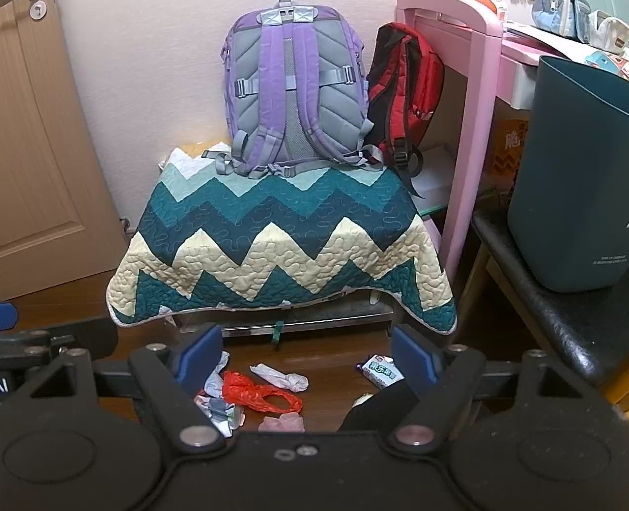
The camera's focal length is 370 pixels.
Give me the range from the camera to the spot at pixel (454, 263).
31.0 inches
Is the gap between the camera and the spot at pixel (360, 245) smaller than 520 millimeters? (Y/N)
N
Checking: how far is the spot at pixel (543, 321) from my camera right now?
17.9 inches
